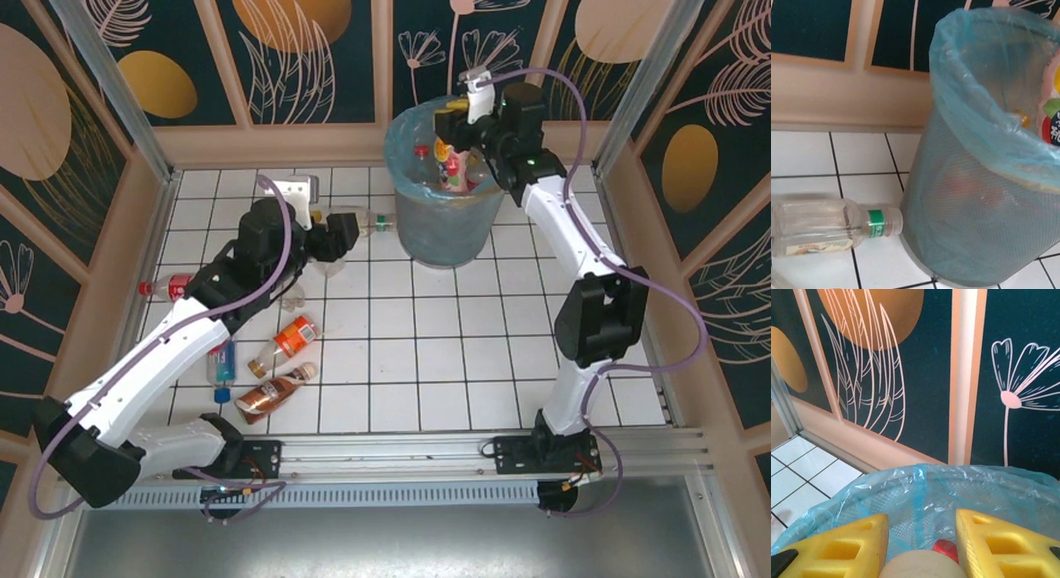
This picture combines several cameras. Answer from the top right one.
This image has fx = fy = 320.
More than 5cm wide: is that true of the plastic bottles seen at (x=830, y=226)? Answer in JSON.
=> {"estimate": true}
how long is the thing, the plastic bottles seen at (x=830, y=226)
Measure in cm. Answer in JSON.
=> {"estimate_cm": 16.0}
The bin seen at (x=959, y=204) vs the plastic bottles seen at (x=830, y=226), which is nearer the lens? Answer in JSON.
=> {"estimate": "bin"}
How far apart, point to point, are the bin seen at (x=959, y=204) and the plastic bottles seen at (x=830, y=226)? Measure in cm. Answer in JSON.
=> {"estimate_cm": 16.6}
